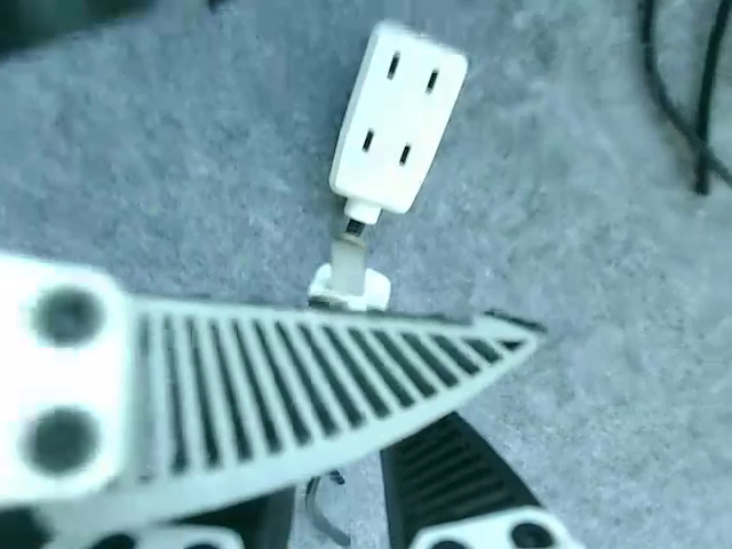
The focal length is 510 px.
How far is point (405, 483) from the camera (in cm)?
9.0
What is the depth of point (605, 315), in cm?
19.8
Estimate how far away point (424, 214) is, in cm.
18.2
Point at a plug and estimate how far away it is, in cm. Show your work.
Position in the image: (410, 79)
Edge pixels: (356, 219), (425, 37)
Span in the image = sqrt((425 - 356)^2 + (219 - 37)^2) = 195 px
Real span: about 5.7 cm
Depth = focal length * real span / span in the image = 510 * 5.7 / 195 = 14.9 cm
